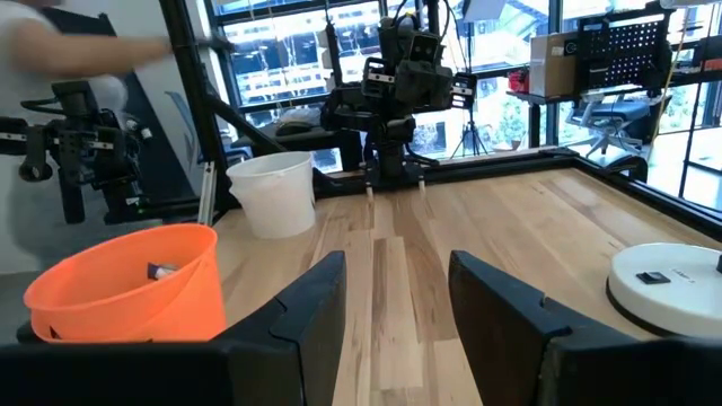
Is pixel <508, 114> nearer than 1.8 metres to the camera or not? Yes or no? No
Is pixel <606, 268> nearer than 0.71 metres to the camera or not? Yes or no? Yes
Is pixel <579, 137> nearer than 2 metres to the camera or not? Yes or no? No
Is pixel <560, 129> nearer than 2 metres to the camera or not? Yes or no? No
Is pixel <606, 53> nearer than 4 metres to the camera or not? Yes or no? Yes
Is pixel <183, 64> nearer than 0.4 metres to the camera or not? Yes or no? No
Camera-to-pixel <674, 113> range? About 3.18 metres
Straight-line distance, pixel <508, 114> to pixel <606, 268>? About 3.52 metres
